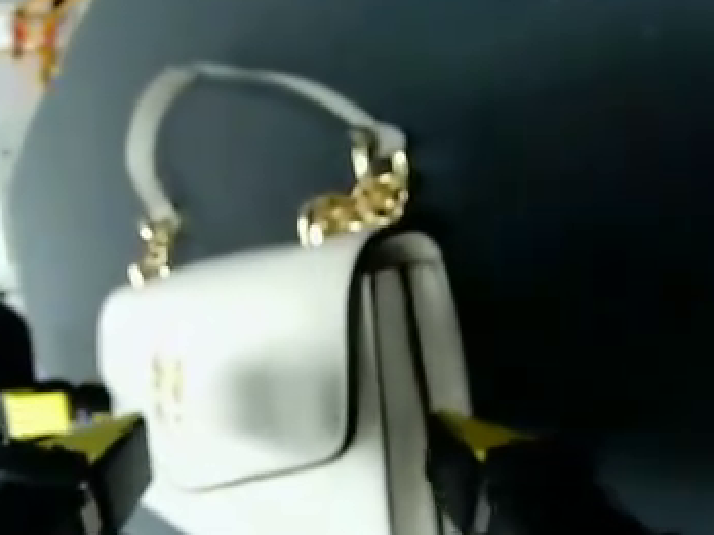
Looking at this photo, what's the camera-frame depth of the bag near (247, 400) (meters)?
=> 0.123 m
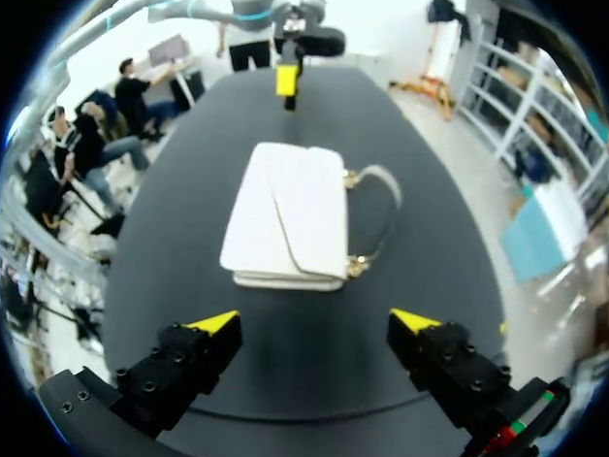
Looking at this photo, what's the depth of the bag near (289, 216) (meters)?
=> 0.228 m
